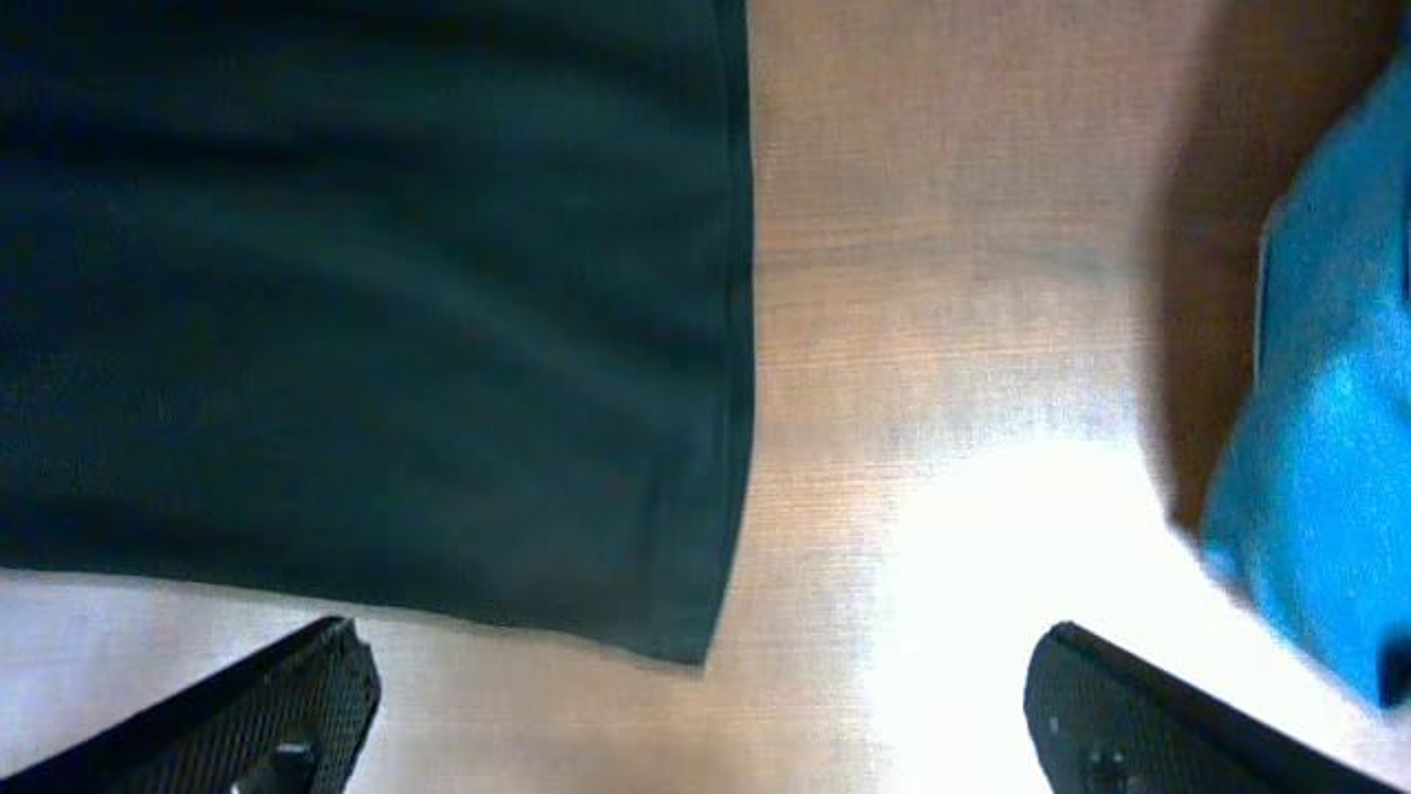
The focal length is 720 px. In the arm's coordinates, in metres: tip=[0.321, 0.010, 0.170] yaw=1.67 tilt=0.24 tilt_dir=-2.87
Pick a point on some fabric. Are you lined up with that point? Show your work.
Fabric: pixel (380, 345)
Spot straight below the gripper: (721, 396)
Offset right in the image ≈ -0.129 m
Offset up in the image ≈ 0.018 m
Image right, in the arm's axes = (cos(yaw), sin(yaw)) = (cos(1.67), sin(1.67)) = (-0.099, 0.995)
Image up, in the arm's axes = (-sin(yaw), cos(yaw)) = (-0.995, -0.099)
Move = offset right × image right + offset up × image up = -0.129 × (-0.099, 0.995) + 0.018 × (-0.995, -0.099) = (-0.005, -0.130) m
Target = tip + move = (0.321, 0.010) + (-0.005, -0.130) = (0.316, -0.120) m
Length of the move = √((-0.005)² + (-0.130)²) = 0.130 m
Lined up (within 0.02 m)? 0.130 ≥ 0.02, so no
